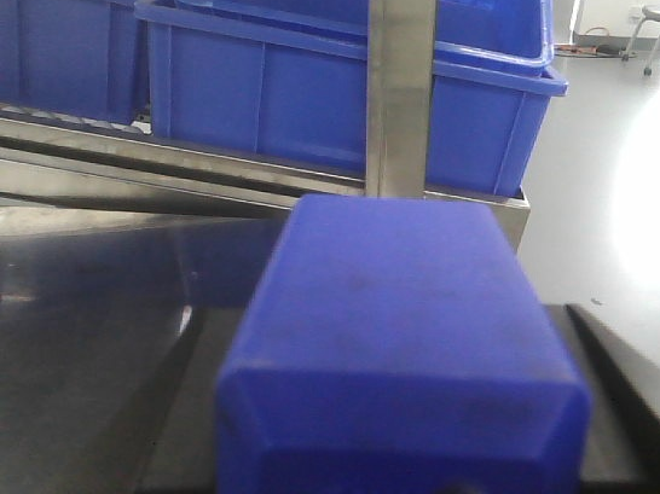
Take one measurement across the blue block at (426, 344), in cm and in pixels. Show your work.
Physical size ~ 4.1 cm
Edge pixels: (232, 344), (562, 344)
Apparent size = 562 - 232 = 330 px
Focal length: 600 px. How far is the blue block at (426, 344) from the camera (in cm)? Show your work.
Depth = focal length * physical size / apparent size = 600 * 4.1 / 330 = 7.5 cm
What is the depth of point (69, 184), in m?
0.65
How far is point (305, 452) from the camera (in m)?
0.07
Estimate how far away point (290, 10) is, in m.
0.88
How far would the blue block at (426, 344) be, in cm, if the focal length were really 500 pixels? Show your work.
Depth = focal length * physical size / apparent size = 500 * 4.1 / 330 = 6.2 cm
